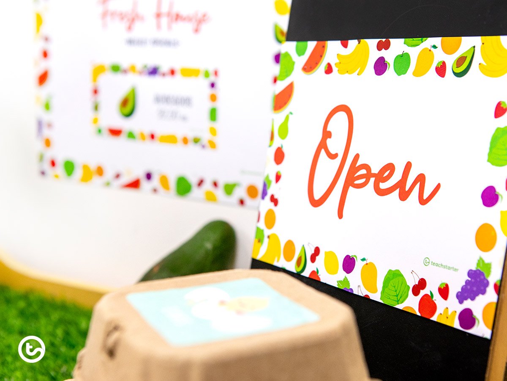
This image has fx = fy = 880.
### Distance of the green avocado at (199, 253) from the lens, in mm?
864 millimetres

